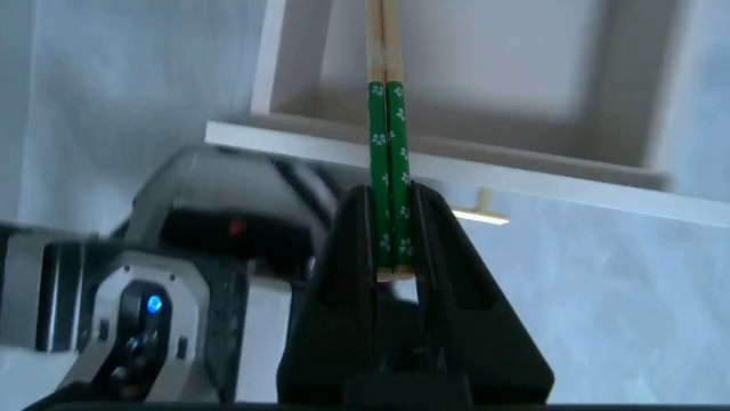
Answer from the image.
Prompt: From where this photo was taken, how far away is point [326, 49]? I need it in cm.
Response: 46.8 cm

Prompt: Estimate the distance between the camera and point [136, 147]. I need it in cm.
Response: 96.1 cm

Prompt: How far would I have to move to get from point [136, 147] to point [688, 169] in a straight line? I need it in cm.
Response: 126.6 cm

